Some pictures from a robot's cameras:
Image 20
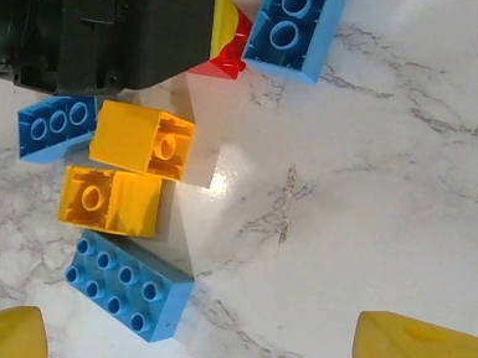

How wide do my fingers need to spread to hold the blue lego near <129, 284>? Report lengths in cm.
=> 3.6cm
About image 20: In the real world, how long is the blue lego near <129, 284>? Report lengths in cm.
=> 6.3cm
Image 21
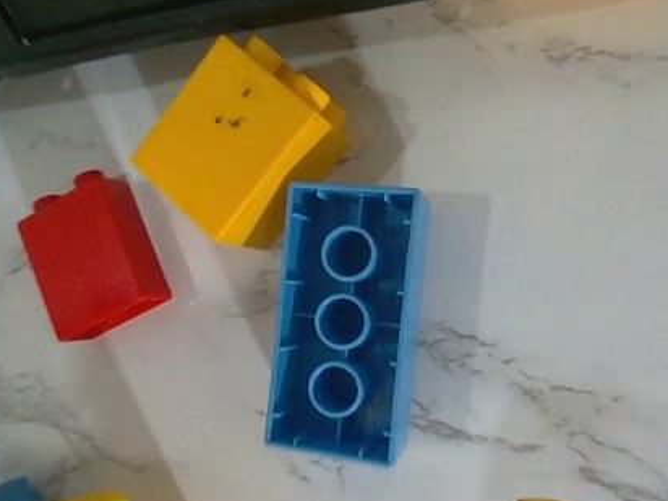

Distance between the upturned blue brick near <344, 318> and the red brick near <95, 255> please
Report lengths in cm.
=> 7.4cm
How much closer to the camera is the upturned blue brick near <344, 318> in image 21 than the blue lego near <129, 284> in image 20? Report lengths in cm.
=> 7.8cm
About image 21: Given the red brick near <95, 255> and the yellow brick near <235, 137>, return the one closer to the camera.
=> the yellow brick
